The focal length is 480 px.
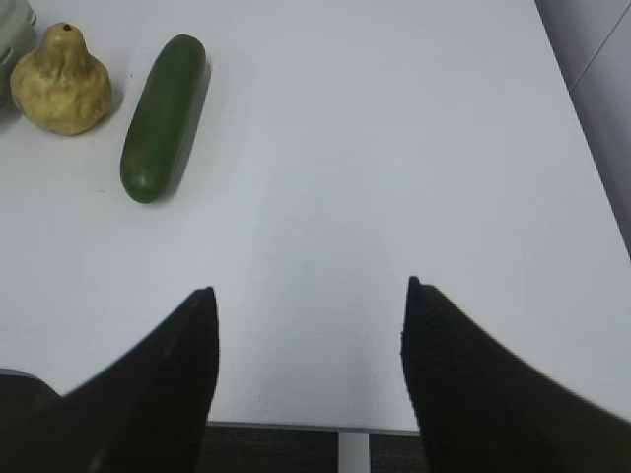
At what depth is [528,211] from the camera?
41.3 cm

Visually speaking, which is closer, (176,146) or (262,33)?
(176,146)

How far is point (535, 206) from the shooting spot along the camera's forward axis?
0.416m

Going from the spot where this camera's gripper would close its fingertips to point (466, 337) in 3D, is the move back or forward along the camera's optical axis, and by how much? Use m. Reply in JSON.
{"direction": "back", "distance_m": 0.030}

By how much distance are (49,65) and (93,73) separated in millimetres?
32

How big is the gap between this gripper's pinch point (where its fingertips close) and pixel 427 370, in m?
0.031

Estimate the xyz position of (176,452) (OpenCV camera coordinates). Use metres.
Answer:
(-0.025, 0.041, 0.086)

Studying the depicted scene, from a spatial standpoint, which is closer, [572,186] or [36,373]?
[36,373]

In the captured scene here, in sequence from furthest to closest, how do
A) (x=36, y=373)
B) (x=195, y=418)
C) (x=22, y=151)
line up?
(x=22, y=151), (x=36, y=373), (x=195, y=418)

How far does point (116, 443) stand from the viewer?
0.202 ft

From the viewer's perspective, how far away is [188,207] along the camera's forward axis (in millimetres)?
388

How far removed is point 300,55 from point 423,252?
0.815 feet

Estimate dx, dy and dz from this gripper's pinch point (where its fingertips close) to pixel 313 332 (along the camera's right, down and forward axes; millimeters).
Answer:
(-2, 55, 219)

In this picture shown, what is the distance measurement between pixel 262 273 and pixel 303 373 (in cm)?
8.0

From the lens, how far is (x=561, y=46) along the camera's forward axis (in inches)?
23.29

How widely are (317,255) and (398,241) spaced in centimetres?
6.7

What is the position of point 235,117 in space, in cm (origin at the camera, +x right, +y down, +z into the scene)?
(-7.6, -9.3, 44.5)

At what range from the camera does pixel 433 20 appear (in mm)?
552

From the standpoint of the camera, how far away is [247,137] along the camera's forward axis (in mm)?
434

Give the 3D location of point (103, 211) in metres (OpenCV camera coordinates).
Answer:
(-0.167, -0.006, 0.379)

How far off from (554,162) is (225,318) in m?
0.325

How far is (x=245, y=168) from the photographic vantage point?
0.415 m

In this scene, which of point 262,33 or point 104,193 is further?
point 262,33

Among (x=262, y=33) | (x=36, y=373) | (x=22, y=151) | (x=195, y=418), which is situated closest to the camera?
(x=195, y=418)

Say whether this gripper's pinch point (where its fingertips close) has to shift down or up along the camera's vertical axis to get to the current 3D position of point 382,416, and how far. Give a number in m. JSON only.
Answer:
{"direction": "down", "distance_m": 0.102}

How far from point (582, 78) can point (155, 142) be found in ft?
1.548

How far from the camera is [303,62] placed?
494mm
